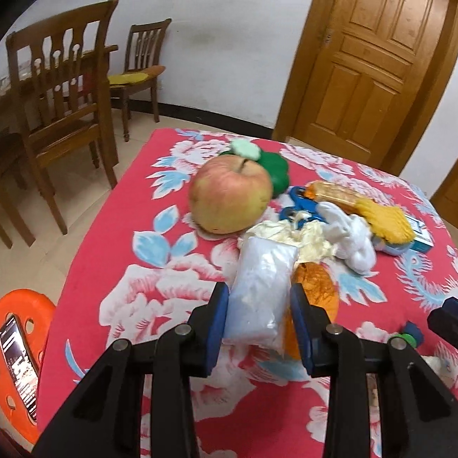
Prompt: What is the camera-frame offset (left/right, up/down, forward/back) of the green flower-shaped box near (277,169) relative to the apple near (231,196)? (Unit: centimeters) Roughly is fine.
Response: right: 4 cm, up: 5 cm, forward: 9 cm

Prompt: Would a finger opening of 3 cm be too small for the apple?
Response: yes

